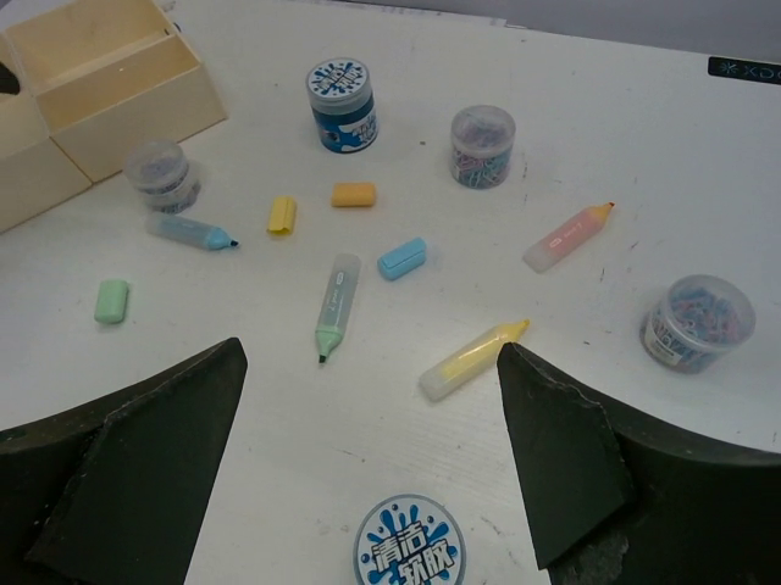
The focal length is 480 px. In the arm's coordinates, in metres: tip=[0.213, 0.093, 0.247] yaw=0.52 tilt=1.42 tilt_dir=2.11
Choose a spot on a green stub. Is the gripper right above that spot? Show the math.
Green stub: at (112, 295)
Where the gripper would land: (414, 481)
Offset right in the image ~ -0.271 m
Offset up in the image ~ 0.159 m
Image right, in the arm's axes = (cos(yaw), sin(yaw)) = (cos(0.52), sin(0.52)) = (0.868, 0.497)
Image up, in the arm's axes = (-sin(yaw), cos(yaw)) = (-0.497, 0.868)
Move = offset right * image right + offset up * image up = -0.271 * (0.868, 0.497) + 0.159 * (-0.497, 0.868) = (-0.314, 0.003) m
Target = tip + move = (0.213, 0.093) + (-0.314, 0.003) = (-0.101, 0.096) m
Distance to move = sqrt((-0.314)**2 + 0.003**2) = 0.314 m
Lined up (within 0.02 m)? 0.314 >= 0.02, so no
